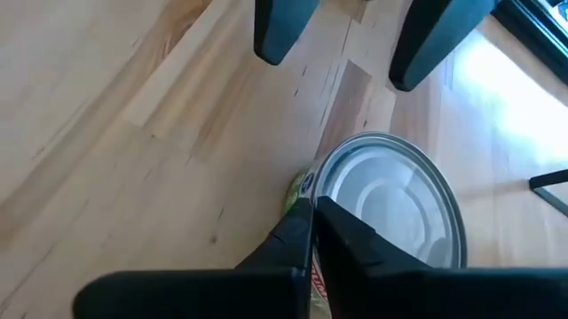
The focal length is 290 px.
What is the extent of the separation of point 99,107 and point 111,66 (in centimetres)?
1.9

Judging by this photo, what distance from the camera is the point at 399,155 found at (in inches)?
4.97

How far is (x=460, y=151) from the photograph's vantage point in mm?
206

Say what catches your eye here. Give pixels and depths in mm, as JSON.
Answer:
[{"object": "tin", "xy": [311, 189], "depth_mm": 110}]

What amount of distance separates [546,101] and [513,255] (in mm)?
204

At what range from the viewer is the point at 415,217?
118 millimetres

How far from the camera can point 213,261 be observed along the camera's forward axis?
11.1 centimetres

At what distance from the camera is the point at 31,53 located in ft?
0.343

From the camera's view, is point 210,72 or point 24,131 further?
point 210,72

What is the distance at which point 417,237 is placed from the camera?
11.4 centimetres

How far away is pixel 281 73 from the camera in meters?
0.154

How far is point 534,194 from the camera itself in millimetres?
234

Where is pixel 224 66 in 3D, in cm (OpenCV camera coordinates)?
(-3.2, -4.6, 14.0)

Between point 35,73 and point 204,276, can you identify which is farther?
point 35,73

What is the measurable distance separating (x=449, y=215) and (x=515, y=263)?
0.118 metres

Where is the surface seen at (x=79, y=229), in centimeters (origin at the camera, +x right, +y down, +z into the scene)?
(-7.0, 2.4, 9.5)

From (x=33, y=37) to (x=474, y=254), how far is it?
0.247m

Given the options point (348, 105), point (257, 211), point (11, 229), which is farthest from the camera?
point (348, 105)
